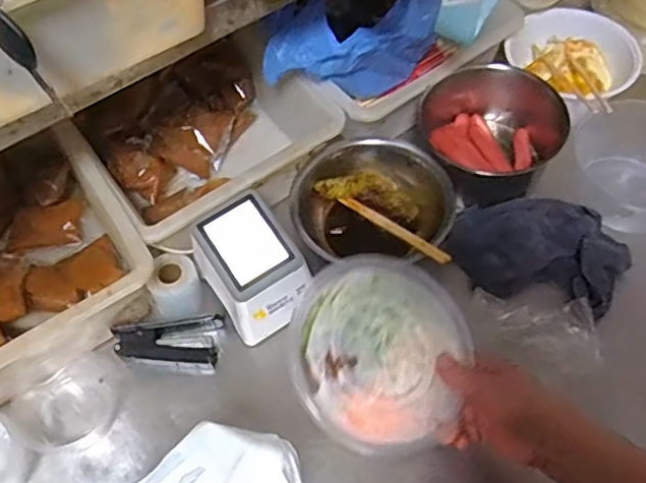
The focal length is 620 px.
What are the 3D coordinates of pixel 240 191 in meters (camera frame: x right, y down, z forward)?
(-0.089, -0.054, 0.669)

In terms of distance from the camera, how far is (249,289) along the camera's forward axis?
0.644m

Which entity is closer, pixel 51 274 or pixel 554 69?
pixel 51 274

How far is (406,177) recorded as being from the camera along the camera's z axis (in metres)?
0.757

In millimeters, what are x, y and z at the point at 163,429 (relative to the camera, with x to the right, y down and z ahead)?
(-167, 196, 647)

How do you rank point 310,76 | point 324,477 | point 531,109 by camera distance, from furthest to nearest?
point 531,109 > point 310,76 > point 324,477

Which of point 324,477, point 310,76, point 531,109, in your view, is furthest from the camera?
point 531,109

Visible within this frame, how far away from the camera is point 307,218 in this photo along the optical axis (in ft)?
2.387

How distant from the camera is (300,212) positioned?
719 mm

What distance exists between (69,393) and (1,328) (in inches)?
4.04

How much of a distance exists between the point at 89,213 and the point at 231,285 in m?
0.251

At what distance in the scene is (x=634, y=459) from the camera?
469mm

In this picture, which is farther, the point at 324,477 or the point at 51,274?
the point at 51,274

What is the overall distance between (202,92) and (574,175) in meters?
0.480

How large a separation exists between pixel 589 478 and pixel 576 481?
0.011 metres

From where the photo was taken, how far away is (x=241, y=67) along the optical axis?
0.826 metres

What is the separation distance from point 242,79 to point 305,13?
174 millimetres

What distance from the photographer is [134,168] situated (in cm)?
79.1

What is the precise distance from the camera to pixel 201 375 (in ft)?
2.223

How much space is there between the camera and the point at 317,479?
2.075ft

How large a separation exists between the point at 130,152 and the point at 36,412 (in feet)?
1.090

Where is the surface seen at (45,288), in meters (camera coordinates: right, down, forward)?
(-0.319, 0.054, 0.706)
